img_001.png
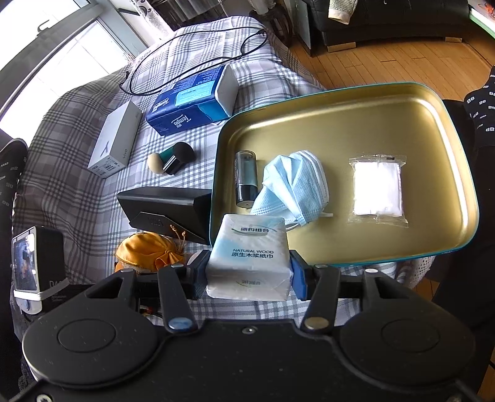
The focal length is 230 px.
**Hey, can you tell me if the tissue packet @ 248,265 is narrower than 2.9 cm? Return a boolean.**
false

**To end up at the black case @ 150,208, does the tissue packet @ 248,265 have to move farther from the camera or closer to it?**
farther

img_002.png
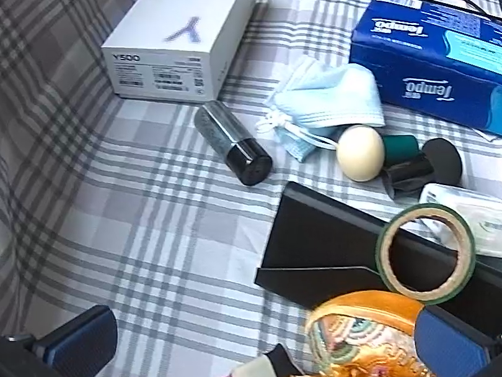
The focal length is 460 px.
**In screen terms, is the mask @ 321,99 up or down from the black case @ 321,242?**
up

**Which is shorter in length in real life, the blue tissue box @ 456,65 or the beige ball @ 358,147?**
the beige ball

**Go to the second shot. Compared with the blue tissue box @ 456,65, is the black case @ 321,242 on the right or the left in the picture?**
left

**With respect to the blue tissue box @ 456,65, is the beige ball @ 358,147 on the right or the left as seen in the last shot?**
left

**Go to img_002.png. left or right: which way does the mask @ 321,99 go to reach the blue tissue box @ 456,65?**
right

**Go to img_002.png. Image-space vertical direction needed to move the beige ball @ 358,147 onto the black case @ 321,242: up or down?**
down

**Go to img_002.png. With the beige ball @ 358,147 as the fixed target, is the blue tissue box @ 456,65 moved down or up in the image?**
down

